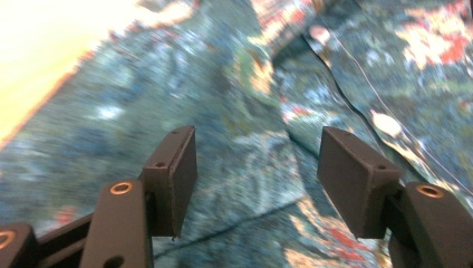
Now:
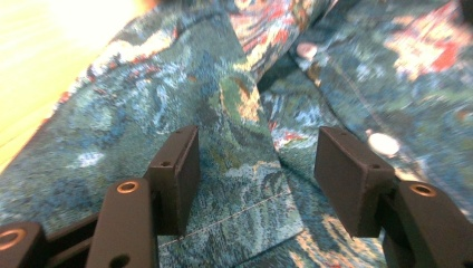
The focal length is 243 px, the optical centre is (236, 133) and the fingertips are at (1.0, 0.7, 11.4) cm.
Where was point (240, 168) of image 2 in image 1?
[249, 135]
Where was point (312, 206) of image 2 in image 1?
[315, 176]
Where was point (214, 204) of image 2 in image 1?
[221, 167]
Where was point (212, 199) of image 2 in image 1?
[219, 162]
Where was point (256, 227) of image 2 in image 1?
[260, 190]
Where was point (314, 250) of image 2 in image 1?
[313, 215]
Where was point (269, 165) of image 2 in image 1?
[277, 135]
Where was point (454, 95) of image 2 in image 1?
[459, 86]
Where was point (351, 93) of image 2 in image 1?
[361, 76]
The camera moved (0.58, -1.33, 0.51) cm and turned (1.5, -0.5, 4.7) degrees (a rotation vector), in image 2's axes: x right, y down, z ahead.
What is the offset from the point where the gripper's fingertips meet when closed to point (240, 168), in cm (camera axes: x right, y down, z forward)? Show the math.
Same point in image 1: (249, 135)
Lens distortion: small
With the camera's turn undone = (249, 135) rotated by (-1.5, 0.5, -4.7) degrees = (252, 140)
Disparity in y = 140 - 168 = -28 px
Pixels from centre = 140 - 133 = 7 px
Depth = (focal length * move down - pixels from centre * move ahead) / disparity = (243 * (-1.33) - 7 * 0.51) / (-28) = (-323.19 - 3.57) / (-28) = -326.76 / (-28) = 11.7 cm
Right of the camera = (x - centre x) * depth / focal length = (240 - 236) * 11.7 / 243 = 0.2 cm
Down from the camera = (y - centre y) * depth / focal length = (168 - 133) * 11.7 / 243 = 1.7 cm
From the fingertips = (right, down, depth) - fingertips = (0.2, 1.7, 11.7) - (1.0, 0.7, 11.4) = (-0.8, 1.0, 0.3) cm
Would closing now pinch that exact spot? yes
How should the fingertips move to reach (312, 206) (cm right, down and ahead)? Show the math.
Same point in image 1: (315, 176)
Lens distortion: small
With the camera's turn undone = (315, 176) rotated by (-1.5, 0.5, -4.7) degrees = (321, 176)
Disparity in y = 176 - 206 = -30 px
Pixels from centre = 176 - 133 = 43 px
Depth = (focal length * move down - pixels from centre * move ahead) / disparity = (243 * (-1.33) - 43 * 0.51) / (-30) = (-323.19 - 21.93) / (-30) = -345.12 / (-30) = 11.5 cm
Right of the camera = (x - centre x) * depth / focal length = (312 - 236) * 11.5 / 243 = 3.6 cm
Down from the camera = (y - centre y) * depth / focal length = (206 - 133) * 11.5 / 243 = 3.5 cm
From the fingertips = (right, down, depth) - fingertips = (3.6, 3.5, 11.5) - (1.0, 0.7, 11.4) = (2.6, 2.8, 0.1) cm
Would closing now pinch that exact spot? no
